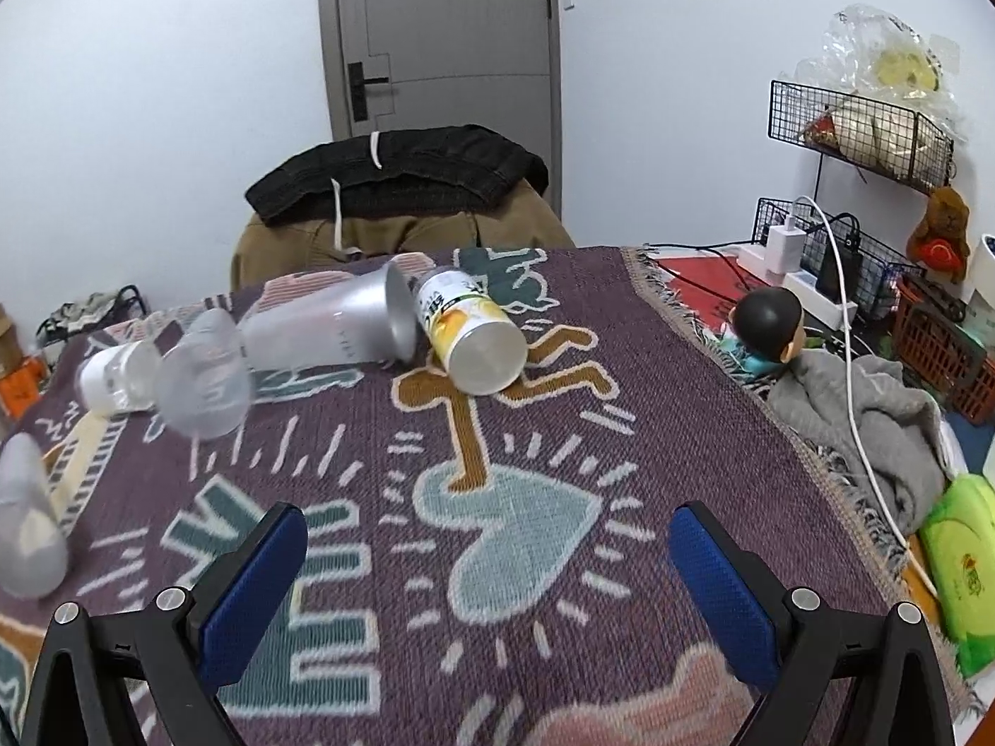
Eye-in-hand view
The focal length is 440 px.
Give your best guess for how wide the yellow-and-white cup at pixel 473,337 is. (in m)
0.060m wide.

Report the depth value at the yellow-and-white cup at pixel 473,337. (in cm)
The yellow-and-white cup at pixel 473,337 sits about 30.6cm away.

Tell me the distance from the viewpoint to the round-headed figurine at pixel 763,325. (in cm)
Roughly 29.2cm.

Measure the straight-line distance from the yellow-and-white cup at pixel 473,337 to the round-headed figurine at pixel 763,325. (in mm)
Looks like 228mm.

